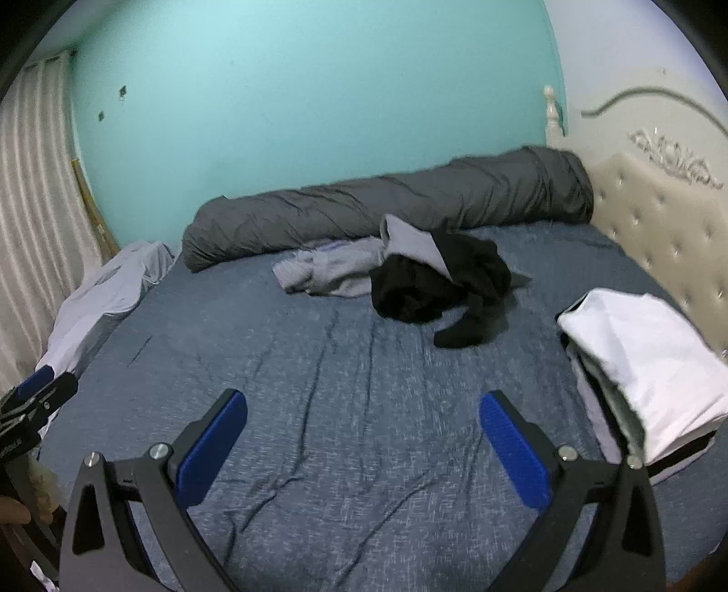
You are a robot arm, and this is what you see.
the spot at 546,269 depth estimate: 0.676 metres.
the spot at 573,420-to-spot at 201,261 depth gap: 0.716 metres.
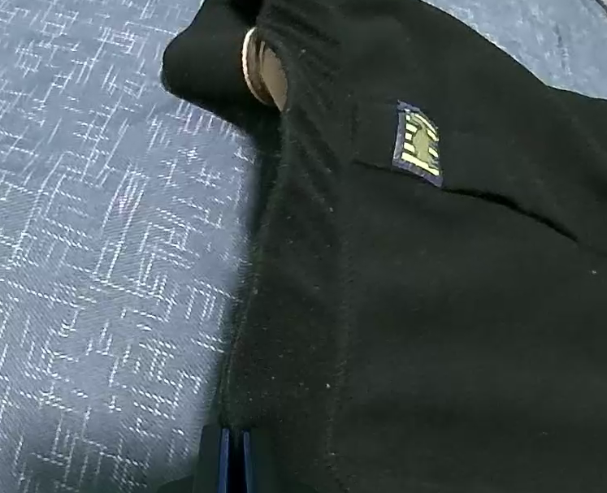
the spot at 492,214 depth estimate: 0.236 metres.
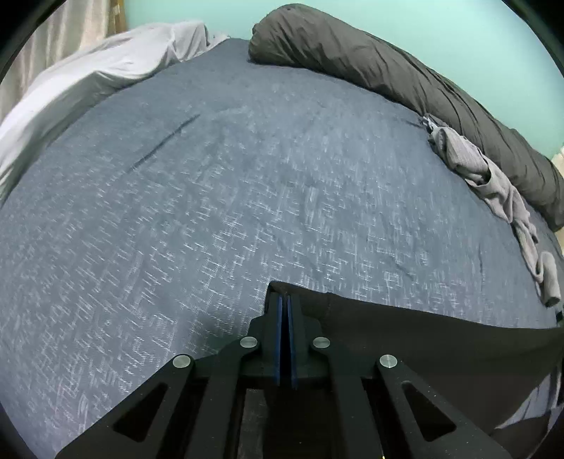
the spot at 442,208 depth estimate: 0.294 metres.
